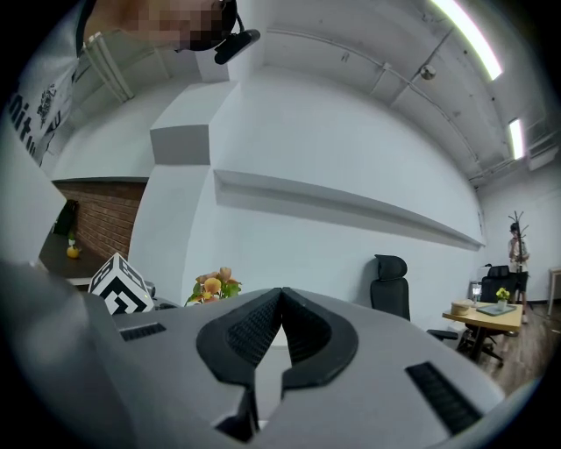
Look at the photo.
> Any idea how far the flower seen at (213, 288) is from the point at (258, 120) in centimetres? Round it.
98 centimeters
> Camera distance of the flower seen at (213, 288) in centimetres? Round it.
21 centimeters
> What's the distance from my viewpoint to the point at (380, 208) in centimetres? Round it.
83 centimeters
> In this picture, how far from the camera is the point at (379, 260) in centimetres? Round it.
70 centimeters
